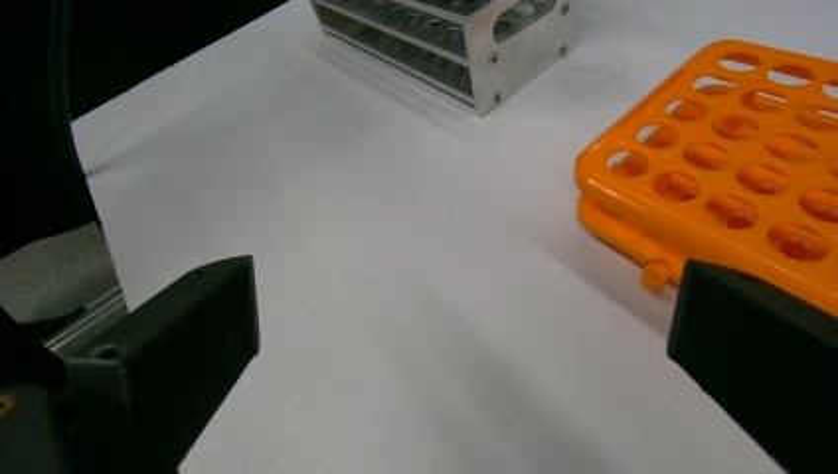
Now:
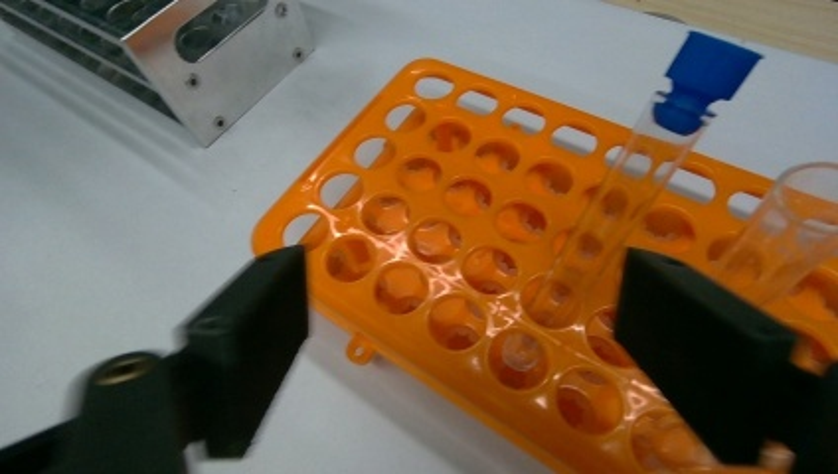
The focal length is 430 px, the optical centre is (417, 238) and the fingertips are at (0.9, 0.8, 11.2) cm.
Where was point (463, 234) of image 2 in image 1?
[794, 176]
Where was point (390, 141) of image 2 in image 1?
[701, 102]
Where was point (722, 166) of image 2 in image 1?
out of view
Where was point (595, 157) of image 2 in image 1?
out of view
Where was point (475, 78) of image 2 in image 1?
[784, 54]
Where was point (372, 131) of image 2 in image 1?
[682, 93]
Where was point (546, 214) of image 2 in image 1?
out of view
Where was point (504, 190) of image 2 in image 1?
[832, 144]
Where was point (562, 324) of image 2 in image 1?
out of view
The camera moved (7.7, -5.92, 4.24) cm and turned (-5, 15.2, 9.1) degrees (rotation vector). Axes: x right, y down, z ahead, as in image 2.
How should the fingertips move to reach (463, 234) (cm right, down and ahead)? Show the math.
Same point in image 1: (794, 176)
Lens distortion: small
Without the rotation = (794, 176) rotated by (5, -15.2, -9.1) degrees = (618, 108)
Disparity in x = 618 - 463 = 155 px
Pixels from centre = 618 - 417 = 201 px
Depth = (focal length · move right - pixels from centre · move ahead) / disparity = (430 · 7.7 - 201 · 4.24) / 155 = (3311 - 852.24) / 155 = 2458.76 / 155 = 15.9 cm
Right of the camera = (x - centre x) · depth / focal length = (463 - 417) · 15.9 / 430 = 1.7 cm
Down from the camera = (y - centre y) · depth / focal length = (234 - 238) · 15.9 / 430 = -0.1 cm
From the fingertips = (right, down, depth) - fingertips = (1.7, -0.1, 15.9) - (0.9, 0.8, 11.2) = (0.8, -0.9, 4.7) cm
Between the fingers? no
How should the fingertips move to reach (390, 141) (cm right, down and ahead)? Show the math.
Same point in image 1: (701, 102)
Lens distortion: small
Without the rotation = (701, 102) rotated by (5, -15.2, -9.1) degrees = (541, 47)
Disparity in x = 541 - 390 = 151 px
Pixels from centre = 541 - 417 = 124 px
Depth = (focal length · move right - pixels from centre · move ahead) / disparity = (430 · 7.7 - 124 · 4.24) / 151 = (3311 - 525.76) / 151 = 2785.24 / 151 = 18.4 cm
Right of the camera = (x - centre x) · depth / focal length = (390 - 417) · 18.4 / 430 = -1.2 cm
Down from the camera = (y - centre y) · depth / focal length = (141 - 238) · 18.4 / 430 = -4.2 cm
From the fingertips = (right, down, depth) - fingertips = (-1.2, -4.2, 18.4) - (0.9, 0.8, 11.2) = (-2.1, -5.0, 7.2) cm
Between the fingers? no
